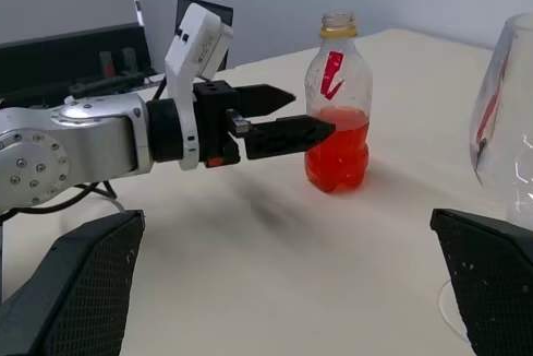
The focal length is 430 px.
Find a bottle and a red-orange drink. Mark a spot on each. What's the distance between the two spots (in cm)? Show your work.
Bottle: at (339, 75), depth ≈ 34.8 cm
Red-orange drink: at (336, 165), depth ≈ 38.0 cm
Difference in the image plane ≈ 7.1 cm
Depth difference = 38.0 − 34.8 = 3.2 cm
Total distance = √(difference in the image plane² + depth difference²) = √(7.1² + 3.2²) = 7.8 cm
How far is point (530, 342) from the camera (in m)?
0.068
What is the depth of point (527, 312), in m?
0.069
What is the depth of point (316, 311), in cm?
27.9
